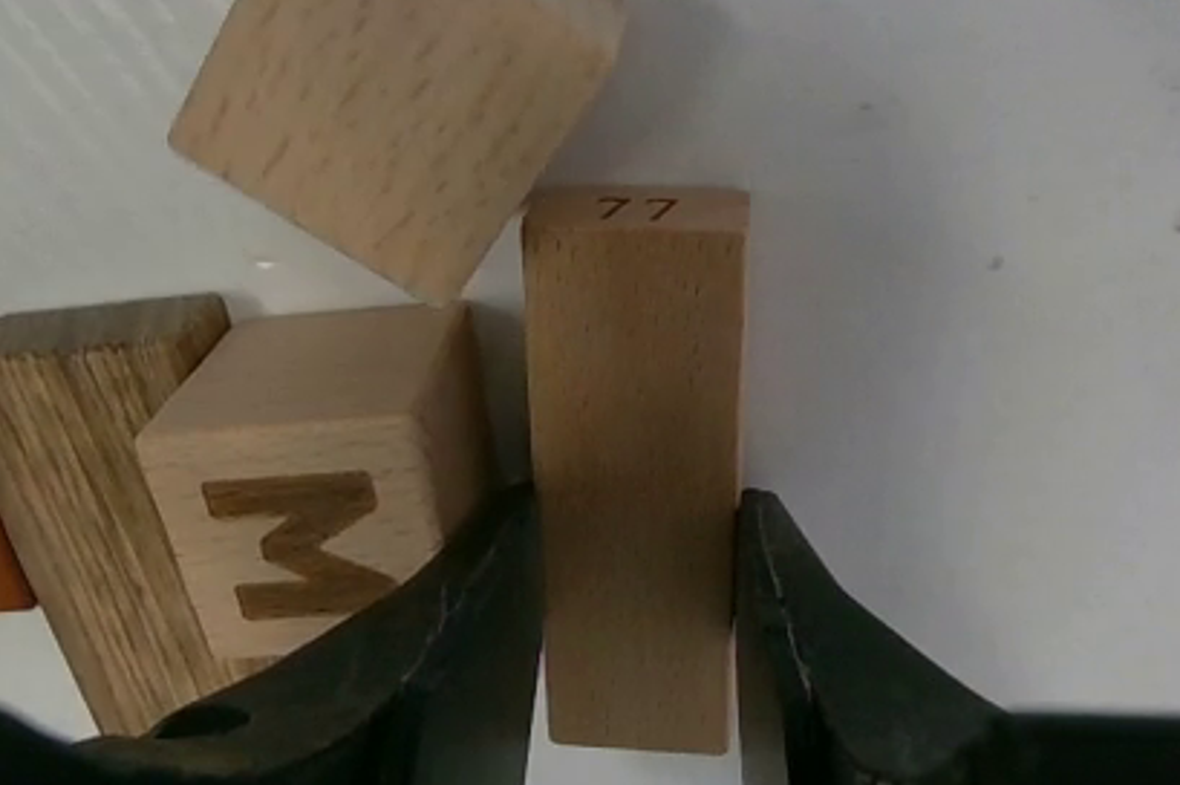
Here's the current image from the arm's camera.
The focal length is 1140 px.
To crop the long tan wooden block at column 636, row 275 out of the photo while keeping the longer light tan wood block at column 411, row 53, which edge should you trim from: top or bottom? Bottom
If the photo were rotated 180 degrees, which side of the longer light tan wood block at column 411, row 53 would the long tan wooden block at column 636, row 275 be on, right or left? Left
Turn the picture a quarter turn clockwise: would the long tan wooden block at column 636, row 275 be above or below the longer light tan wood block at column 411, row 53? Below
